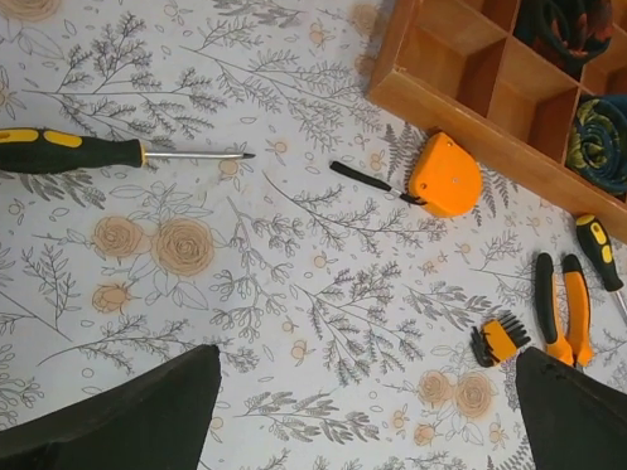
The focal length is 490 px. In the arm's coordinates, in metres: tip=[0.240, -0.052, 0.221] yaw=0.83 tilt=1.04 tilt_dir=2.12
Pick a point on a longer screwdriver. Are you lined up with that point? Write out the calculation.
Longer screwdriver: pixel (66, 150)
Where the gripper would land, going straight down: (238, 346)
Offset right in the image ≈ -0.106 m
Offset up in the image ≈ 0.114 m
Image right, in the arm's axes = (cos(yaw), sin(yaw)) = (cos(0.83), sin(0.83)) = (0.675, 0.738)
Image up, in the arm's axes = (-sin(yaw), cos(yaw)) = (-0.738, 0.675)
Move = offset right · image right + offset up · image up = -0.106 · (0.675, 0.738) + 0.114 · (-0.738, 0.675) = (-0.156, -0.001) m
Goal = tip + move = (0.240, -0.052) + (-0.156, -0.001) = (0.084, -0.053) m
Distance to move = √((-0.156)² + (-0.001)²) = 0.156 m
Lined up (within 0.02 m)? 0.156 ≥ 0.02, so no
